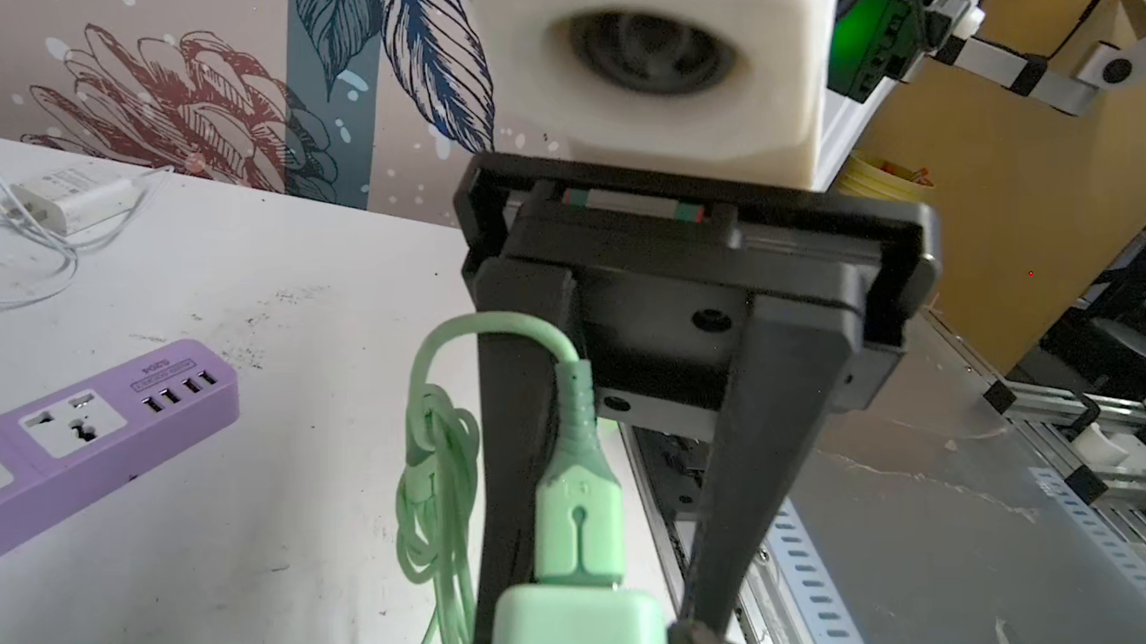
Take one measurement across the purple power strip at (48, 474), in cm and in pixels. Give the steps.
True span ~ 5.7 cm
Endpoints: (19, 408), (67, 516)
Span in the image = sqrt((67 - 19)**2 + (516 - 408)**2) = 118 px
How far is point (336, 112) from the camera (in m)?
0.609
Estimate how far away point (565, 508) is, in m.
0.089
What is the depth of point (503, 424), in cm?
11.0
